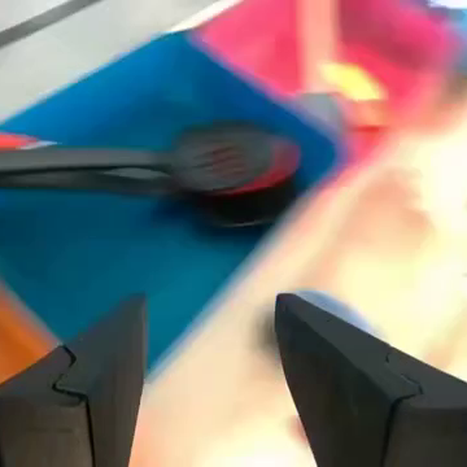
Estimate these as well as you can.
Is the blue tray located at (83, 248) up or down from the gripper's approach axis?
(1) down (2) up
(1)
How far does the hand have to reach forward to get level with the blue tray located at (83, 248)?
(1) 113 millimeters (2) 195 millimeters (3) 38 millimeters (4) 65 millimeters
(2)
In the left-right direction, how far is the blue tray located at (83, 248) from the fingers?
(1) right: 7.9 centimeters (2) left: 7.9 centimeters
(2)
